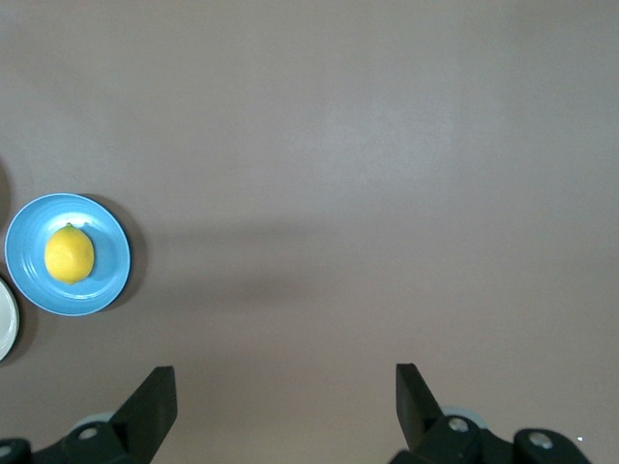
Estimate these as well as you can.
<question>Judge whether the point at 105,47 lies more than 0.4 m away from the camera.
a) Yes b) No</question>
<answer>a</answer>
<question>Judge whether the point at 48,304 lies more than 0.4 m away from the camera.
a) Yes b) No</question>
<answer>a</answer>
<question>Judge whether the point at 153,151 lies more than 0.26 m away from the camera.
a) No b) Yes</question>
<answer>b</answer>
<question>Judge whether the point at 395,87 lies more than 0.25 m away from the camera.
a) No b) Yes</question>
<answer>b</answer>
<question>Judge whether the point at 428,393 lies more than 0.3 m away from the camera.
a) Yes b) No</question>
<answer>b</answer>
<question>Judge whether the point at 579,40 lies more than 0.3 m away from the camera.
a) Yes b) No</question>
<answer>a</answer>
